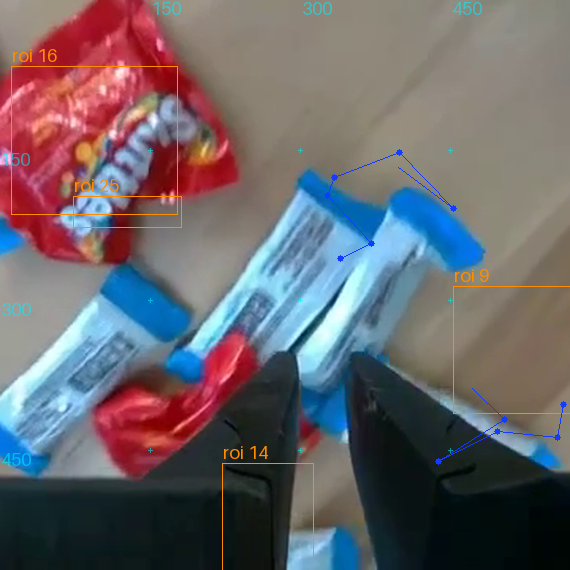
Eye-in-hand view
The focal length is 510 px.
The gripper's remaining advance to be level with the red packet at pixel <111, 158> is 7 centimetres.
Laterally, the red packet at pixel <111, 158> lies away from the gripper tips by 6 centimetres to the left.
